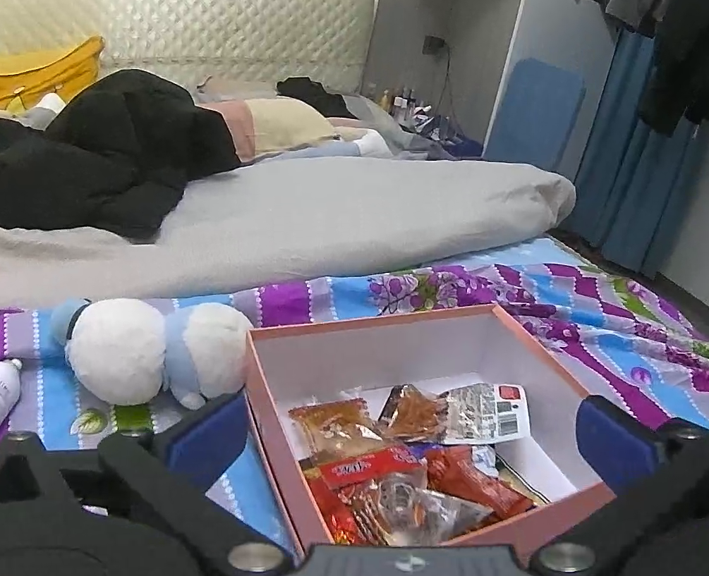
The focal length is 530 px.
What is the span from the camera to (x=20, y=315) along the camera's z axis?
1.990ft

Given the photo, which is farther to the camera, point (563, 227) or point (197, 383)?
point (563, 227)

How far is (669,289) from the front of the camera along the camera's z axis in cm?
233.4

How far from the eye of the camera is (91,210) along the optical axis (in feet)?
2.635

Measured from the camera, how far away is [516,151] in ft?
6.631

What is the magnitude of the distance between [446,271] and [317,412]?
0.367 m

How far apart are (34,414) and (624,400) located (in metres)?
0.798

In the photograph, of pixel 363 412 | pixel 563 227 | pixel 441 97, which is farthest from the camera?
pixel 563 227

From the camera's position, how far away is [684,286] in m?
2.265

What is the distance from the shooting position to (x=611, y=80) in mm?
2296

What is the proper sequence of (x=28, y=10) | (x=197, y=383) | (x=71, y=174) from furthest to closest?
(x=28, y=10), (x=71, y=174), (x=197, y=383)

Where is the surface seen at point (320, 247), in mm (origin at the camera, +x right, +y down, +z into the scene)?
(-56, -67, 869)

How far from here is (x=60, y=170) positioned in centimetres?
78.0

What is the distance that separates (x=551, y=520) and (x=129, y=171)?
87.3cm

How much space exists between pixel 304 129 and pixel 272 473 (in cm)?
103.5

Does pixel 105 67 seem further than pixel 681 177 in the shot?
No

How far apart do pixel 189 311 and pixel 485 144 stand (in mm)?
1841

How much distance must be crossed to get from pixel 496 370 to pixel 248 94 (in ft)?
4.749

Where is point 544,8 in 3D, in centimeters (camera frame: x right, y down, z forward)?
(77.2, -118.1, 189.5)

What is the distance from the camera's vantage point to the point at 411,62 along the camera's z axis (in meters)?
2.270

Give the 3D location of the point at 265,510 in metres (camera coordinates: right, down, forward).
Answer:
(-0.094, 0.223, 0.497)

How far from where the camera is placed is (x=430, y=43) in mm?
2239

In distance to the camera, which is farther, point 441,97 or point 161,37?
point 441,97
